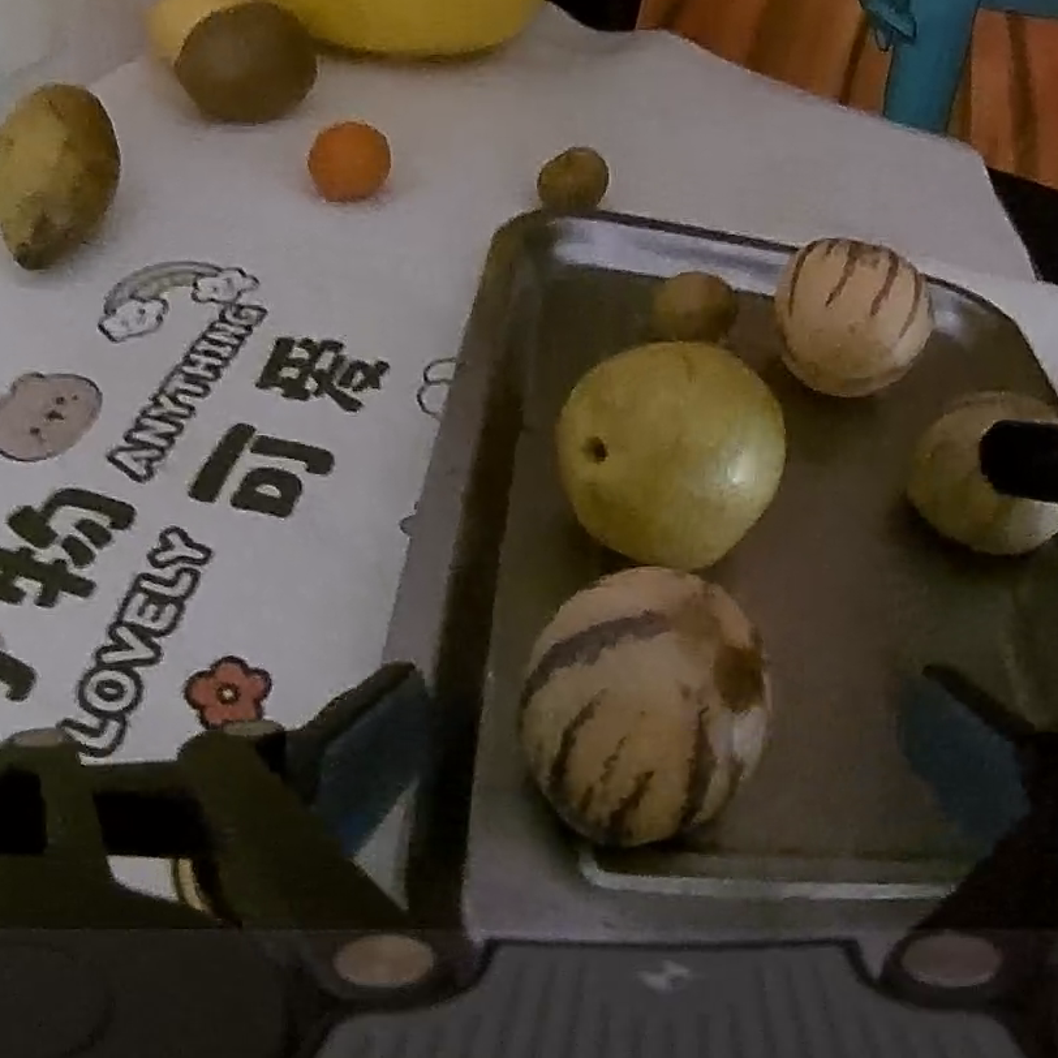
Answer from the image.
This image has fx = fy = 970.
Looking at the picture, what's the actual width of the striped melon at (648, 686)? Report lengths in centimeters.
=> ~4.5 centimeters.
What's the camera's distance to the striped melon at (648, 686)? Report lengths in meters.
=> ~0.161 meters.
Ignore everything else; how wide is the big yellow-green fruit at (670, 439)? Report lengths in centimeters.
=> ~5.1 centimeters.
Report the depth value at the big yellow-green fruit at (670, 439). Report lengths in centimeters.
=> ~20.9 centimeters.
